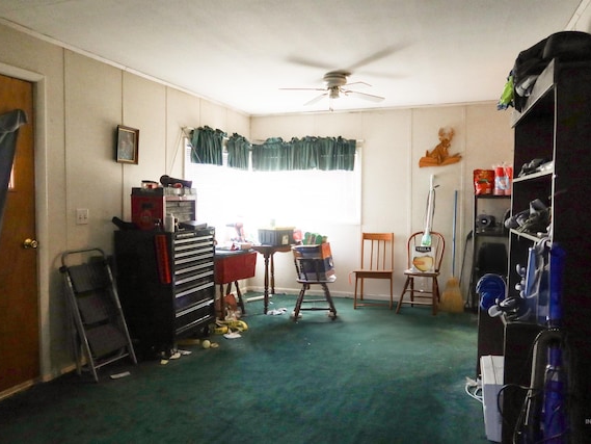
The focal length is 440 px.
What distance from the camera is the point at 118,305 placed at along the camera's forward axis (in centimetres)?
334

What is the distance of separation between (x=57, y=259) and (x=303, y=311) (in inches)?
99.8

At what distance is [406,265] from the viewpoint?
5.27m

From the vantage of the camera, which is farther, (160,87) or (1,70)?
(160,87)

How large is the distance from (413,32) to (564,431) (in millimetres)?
2386

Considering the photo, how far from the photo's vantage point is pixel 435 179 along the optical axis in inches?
201

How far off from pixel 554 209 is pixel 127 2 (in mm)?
2421

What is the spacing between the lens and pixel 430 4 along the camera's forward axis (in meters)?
2.47

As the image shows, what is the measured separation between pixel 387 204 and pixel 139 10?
3.55 meters

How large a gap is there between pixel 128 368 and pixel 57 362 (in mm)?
478

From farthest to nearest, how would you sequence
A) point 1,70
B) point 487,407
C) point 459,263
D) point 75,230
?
point 459,263
point 75,230
point 1,70
point 487,407

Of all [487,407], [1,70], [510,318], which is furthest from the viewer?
[1,70]

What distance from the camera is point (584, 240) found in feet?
5.64

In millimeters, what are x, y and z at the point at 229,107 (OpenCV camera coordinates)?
(-793, -1365, 5323)

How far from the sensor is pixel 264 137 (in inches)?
230

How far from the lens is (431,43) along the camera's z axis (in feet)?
10.1

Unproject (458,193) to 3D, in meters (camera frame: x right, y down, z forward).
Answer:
(1.85, -0.32, 5.02)

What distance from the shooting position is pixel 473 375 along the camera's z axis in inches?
122

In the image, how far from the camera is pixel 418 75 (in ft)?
12.8

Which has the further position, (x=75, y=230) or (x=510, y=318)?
(x=75, y=230)

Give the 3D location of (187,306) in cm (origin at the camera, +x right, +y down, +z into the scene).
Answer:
(-88, 69, 364)

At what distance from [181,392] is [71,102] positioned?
7.14 ft

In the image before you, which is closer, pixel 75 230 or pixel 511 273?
pixel 511 273
